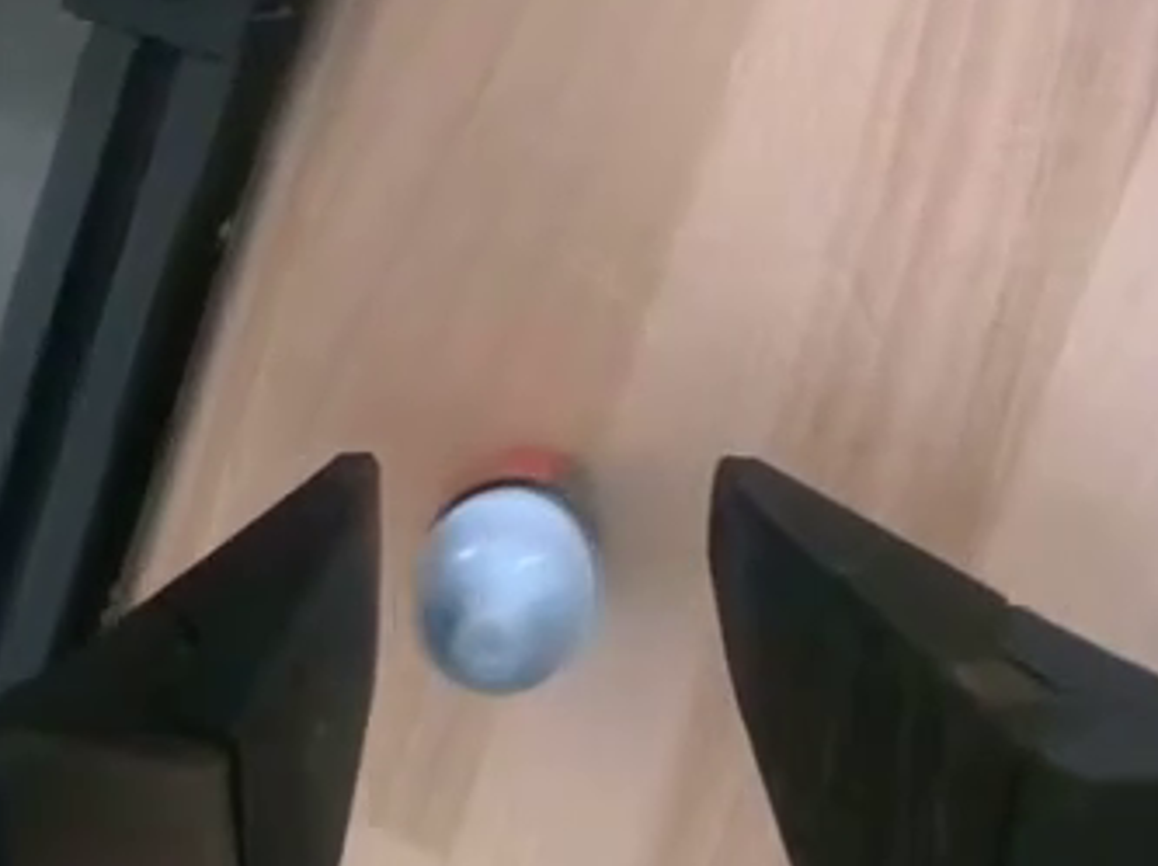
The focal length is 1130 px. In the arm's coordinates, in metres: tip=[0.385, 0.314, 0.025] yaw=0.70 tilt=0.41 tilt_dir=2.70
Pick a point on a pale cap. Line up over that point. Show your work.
Pale cap: at (505, 582)
Going straight down, the gripper lands at: (561, 535)
Error right in the image ≈ -0.005 m
Error up in the image ≈ -0.003 m
Image right, in the arm's axes = (cos(yaw), sin(yaw)) = (cos(0.70), sin(0.70)) = (0.765, 0.644)
Image up, in the arm's axes = (-sin(yaw), cos(yaw)) = (-0.644, 0.765)
Move = error right · image right + error up · image up = -0.005 · (0.765, 0.644) + (-0.003) · (-0.644, 0.765) = (-0.002, -0.006) m
New position = tip + move = (0.385, 0.314) + (-0.002, -0.006) = (0.383, 0.308) m
Distance to move = √((-0.002)² + (-0.006)²) = 0.006 m
Lined up before the move (within 0.02 m)? 0.006 < 0.02, so yes
